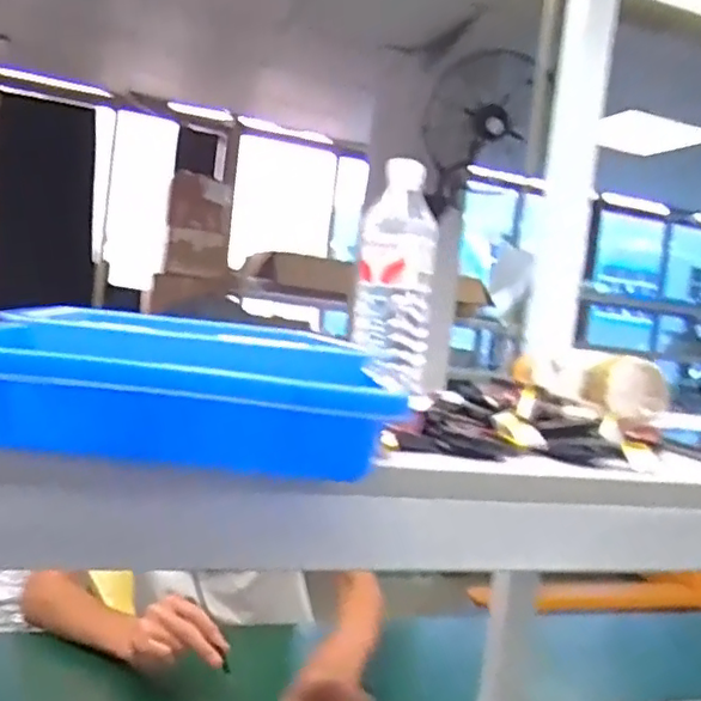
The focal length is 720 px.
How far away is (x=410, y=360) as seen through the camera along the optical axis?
2.292ft

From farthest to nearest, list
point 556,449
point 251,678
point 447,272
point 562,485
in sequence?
1. point 447,272
2. point 251,678
3. point 556,449
4. point 562,485

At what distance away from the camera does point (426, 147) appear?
2672 mm

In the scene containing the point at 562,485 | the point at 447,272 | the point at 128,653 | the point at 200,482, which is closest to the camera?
the point at 200,482

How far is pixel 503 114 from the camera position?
7.528 feet

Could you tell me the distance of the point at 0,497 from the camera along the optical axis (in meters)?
0.312

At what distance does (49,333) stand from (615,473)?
0.318 meters

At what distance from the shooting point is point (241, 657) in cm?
113.2

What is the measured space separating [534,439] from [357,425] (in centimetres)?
18.5

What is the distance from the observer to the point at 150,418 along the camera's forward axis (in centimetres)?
30.2

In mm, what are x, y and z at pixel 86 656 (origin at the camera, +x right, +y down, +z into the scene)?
(-341, 395, 931)

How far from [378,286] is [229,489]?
35.8 centimetres

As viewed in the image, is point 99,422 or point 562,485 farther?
point 562,485

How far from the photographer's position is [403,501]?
0.368 meters

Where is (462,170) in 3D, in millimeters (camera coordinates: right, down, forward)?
(406, -653, 2612)

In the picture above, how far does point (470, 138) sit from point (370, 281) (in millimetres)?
1950

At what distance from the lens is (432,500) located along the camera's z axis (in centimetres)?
37.1

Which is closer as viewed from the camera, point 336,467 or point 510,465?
point 336,467

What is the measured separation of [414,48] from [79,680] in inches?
88.02

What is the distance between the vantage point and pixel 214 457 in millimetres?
312

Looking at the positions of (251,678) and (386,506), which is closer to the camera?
(386,506)

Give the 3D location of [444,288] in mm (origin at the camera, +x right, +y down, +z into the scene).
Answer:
(345, -227, 2648)

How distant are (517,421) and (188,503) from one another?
8.64 inches
